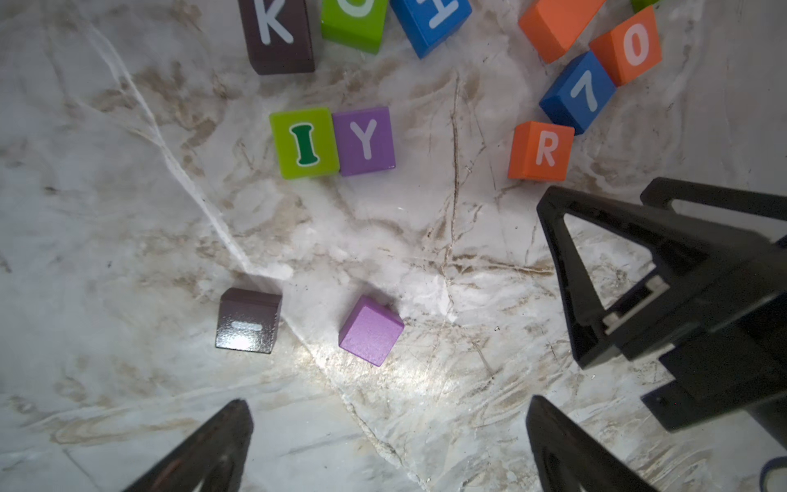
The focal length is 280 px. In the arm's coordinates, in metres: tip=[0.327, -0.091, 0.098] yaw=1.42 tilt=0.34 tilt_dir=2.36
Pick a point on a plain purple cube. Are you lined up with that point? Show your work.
Plain purple cube: pixel (369, 331)
Where the gripper would land: (364, 322)
Offset right in the picture ≈ 0.004 m
Offset up in the picture ≈ -0.005 m
Picture right, in the arm's axes = (cos(yaw), sin(yaw)) = (cos(1.42), sin(1.42)) = (0.150, 0.989)
Picture up, in the arm's axes = (-sin(yaw), cos(yaw)) = (-0.989, 0.150)
Move = offset right × picture right + offset up × picture up = 0.004 × (0.150, 0.989) + (-0.005) × (-0.989, 0.150) = (0.006, 0.003) m
Target = tip + move = (0.327, -0.091) + (0.006, 0.003) = (0.333, -0.088) m
Length of the move = √(0.006² + 0.003²) = 0.007 m
Lined up (within 0.02 m)? 0.007 < 0.02, so yes
